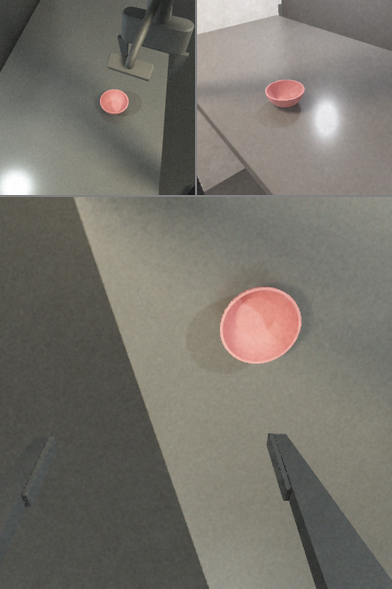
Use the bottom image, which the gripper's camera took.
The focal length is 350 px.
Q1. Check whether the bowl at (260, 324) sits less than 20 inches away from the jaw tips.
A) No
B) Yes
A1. B) Yes

